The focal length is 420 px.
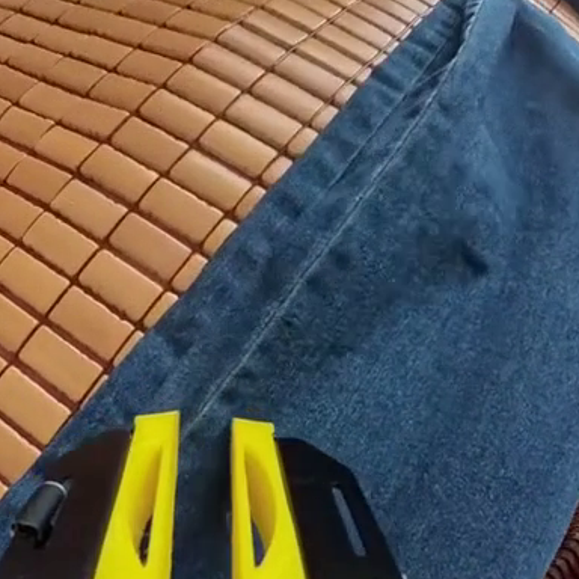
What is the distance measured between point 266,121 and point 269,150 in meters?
0.021

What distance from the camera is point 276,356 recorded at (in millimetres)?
192

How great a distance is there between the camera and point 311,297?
205 mm

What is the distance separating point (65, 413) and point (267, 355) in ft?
0.327

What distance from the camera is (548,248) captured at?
0.248 metres

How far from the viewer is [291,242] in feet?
0.677

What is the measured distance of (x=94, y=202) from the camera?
213mm

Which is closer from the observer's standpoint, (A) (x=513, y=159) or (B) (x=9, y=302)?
(B) (x=9, y=302)

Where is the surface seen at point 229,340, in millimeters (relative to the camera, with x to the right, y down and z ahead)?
(-27, 23, 191)

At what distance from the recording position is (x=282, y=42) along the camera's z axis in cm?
27.2

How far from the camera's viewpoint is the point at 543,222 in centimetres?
25.2

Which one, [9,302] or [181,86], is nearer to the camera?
[9,302]

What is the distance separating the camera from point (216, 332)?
0.191 metres

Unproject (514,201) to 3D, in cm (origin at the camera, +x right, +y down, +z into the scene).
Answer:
(13.8, -6.0, 25.0)

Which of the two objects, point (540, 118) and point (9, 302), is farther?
point (540, 118)

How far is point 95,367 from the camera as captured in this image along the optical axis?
18.3 centimetres

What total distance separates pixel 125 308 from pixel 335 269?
10.4 centimetres

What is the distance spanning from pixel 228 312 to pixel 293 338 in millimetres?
32

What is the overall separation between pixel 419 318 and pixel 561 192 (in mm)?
151

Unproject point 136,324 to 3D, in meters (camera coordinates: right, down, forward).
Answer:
(-0.073, 0.015, 0.195)

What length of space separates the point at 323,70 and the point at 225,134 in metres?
0.086
